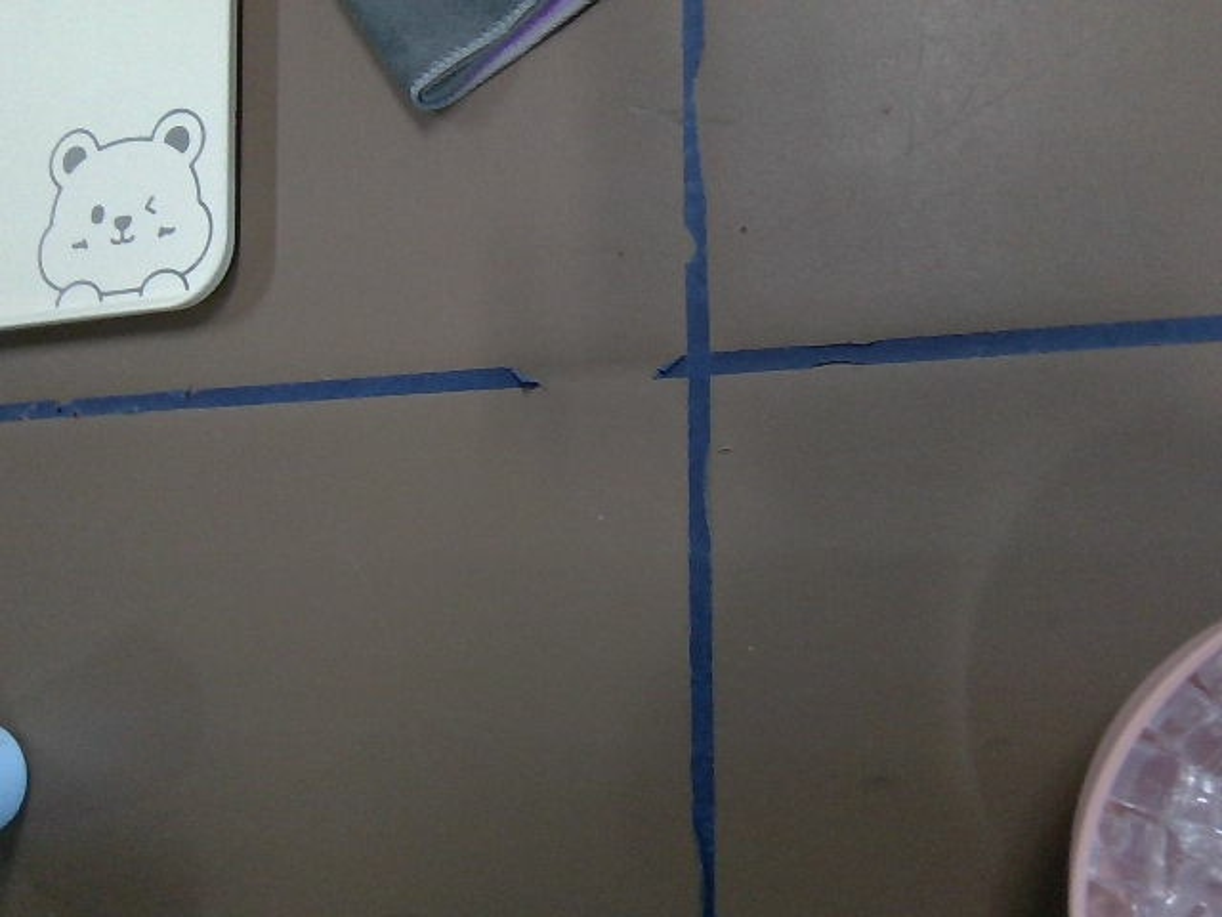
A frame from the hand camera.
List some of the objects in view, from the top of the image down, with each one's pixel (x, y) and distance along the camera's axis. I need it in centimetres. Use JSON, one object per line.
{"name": "gray folded cloth", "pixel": [438, 50], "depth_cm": 41.1}
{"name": "white bear tray", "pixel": [117, 117], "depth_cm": 47.5}
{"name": "light blue round object", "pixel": [14, 772], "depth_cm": 44.8}

